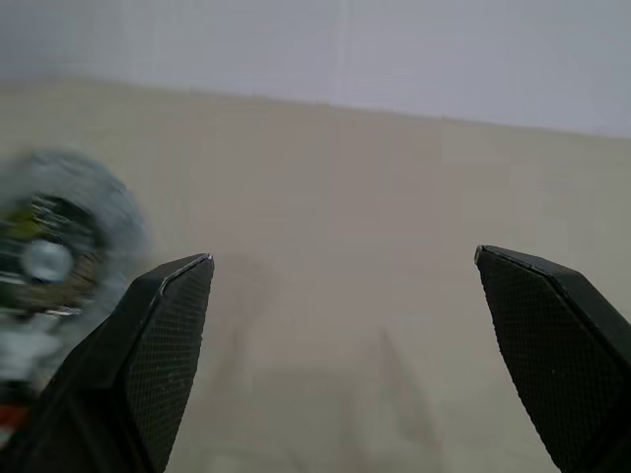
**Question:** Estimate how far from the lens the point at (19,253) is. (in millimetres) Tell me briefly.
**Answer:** I'd estimate 164 mm.

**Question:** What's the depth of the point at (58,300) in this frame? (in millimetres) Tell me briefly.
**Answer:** The depth is 160 mm.

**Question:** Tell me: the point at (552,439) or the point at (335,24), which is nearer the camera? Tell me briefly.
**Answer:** It's the point at (552,439).

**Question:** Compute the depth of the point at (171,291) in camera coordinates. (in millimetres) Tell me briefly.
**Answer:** 74 mm, roughly.

